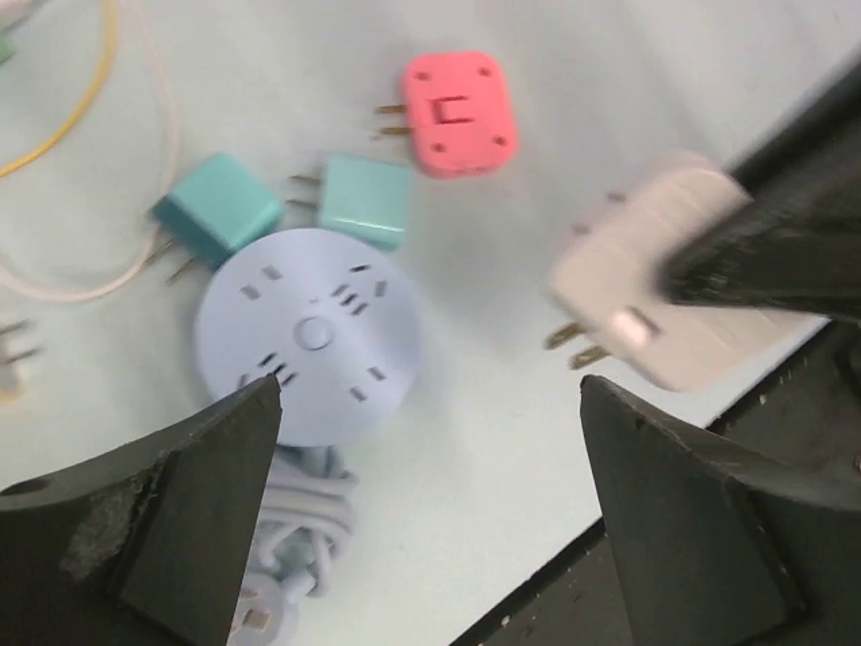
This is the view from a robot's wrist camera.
If the camera had to dodge the white plug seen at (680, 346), which way should it dodge, left or right? Left
Is the pink power strip's center x pixel coordinate greater than the white plug's? No
A shout from the camera bounces off each object. Which of the white plug or the pink power strip sends its echo back quicker? The white plug
If a depth map placed the pink power strip at the distance where the white plug really is, would the mapped distance for the pink power strip be too high or too low? Too low
